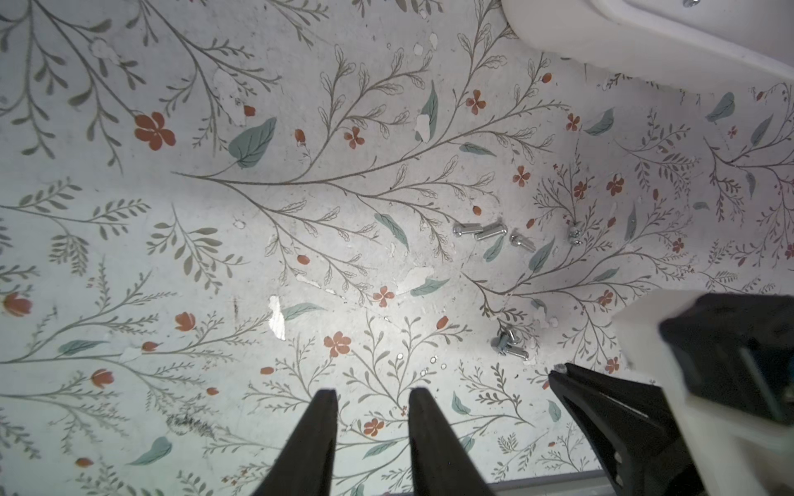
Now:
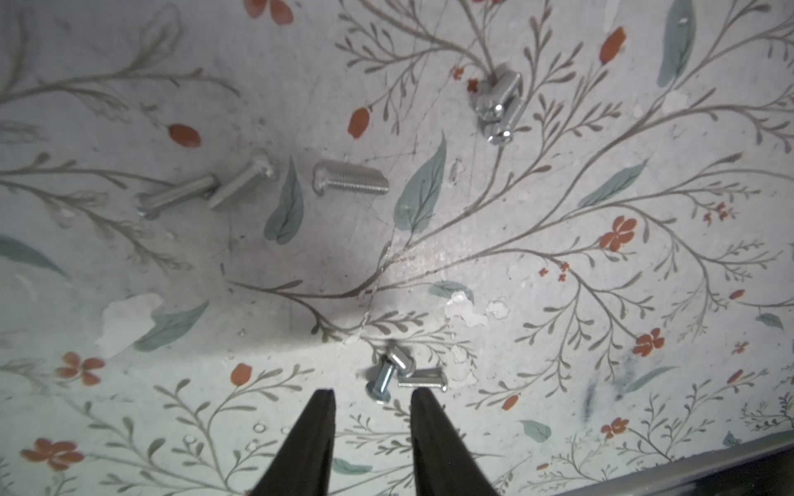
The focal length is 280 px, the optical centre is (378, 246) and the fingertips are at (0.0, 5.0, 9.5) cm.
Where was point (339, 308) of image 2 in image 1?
[495, 299]
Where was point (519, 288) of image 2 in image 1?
[565, 313]
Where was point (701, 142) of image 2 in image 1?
[637, 267]
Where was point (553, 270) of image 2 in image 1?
[579, 308]
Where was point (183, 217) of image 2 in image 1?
[461, 239]
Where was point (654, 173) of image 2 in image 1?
[621, 274]
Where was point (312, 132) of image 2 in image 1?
[515, 222]
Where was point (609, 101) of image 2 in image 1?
[608, 240]
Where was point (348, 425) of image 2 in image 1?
[471, 373]
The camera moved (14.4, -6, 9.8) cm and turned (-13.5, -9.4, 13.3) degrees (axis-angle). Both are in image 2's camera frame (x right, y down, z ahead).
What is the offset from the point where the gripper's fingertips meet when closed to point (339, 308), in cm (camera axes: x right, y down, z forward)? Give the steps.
In image 1: (495, 299)
Lens distortion: small
With the camera's turn undone = (495, 299) rotated by (13.5, 9.4, -13.3) degrees = (555, 198)
Disparity in x = 555 - 339 = 216 px
Pixels from centre = 555 - 378 = 177 px
Depth = (focal length * move right - pixels from centre * move ahead) / disparity = (280 * 14.4 - 177 * 9.8) / 216 = (4032 - 1734.6) / 216 = 2297.4 / 216 = 10.6 cm
Right of the camera = (x - centre x) * depth / focal length = (339 - 378) * 10.6 / 280 = -1.5 cm
Down from the camera = (y - centre y) * depth / focal length = (308 - 246) * 10.6 / 280 = 2.3 cm
Offset = (right, down, depth) - fingertips = (-1.5, 2.3, 10.6) - (0.0, 5.0, 9.5) = (-1.5, -2.7, 1.1) cm
Is that point where the fingertips would close? no
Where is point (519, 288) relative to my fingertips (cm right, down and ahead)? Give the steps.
In image 1: (565, 313)
Lens distortion: small
With the camera's turn undone = (565, 313) rotated by (13.5, 9.4, -13.3) degrees = (642, 195)
Disparity in x = 642 - 519 = 123 px
Pixels from centre = 642 - 378 = 264 px
Depth = (focal length * move right - pixels from centre * move ahead) / disparity = (280 * 14.4 - 264 * 9.8) / 123 = (4032 - 2587.2) / 123 = 1444.8 / 123 = 11.7 cm
Right of the camera ~ 5.9 cm
Down from the camera ~ 1.6 cm
Offset = (right, down, depth) - fingertips = (5.9, 1.6, 11.7) - (0.0, 5.0, 9.5) = (5.9, -3.4, 2.2) cm
Is that point where the fingertips would close? no
